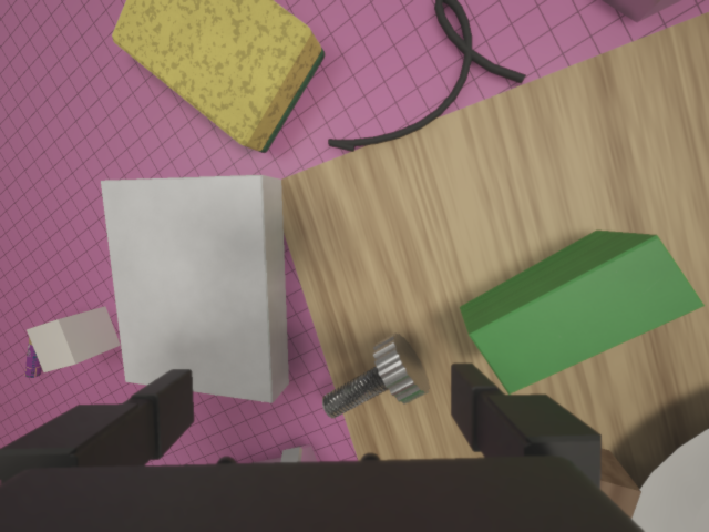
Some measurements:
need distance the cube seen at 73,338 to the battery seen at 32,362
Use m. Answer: 0.095
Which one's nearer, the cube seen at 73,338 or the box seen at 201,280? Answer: box
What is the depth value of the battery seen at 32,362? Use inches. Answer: 11.0
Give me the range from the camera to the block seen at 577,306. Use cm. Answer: 13.5
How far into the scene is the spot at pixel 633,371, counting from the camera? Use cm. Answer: 17.8
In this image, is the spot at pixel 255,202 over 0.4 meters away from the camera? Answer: No
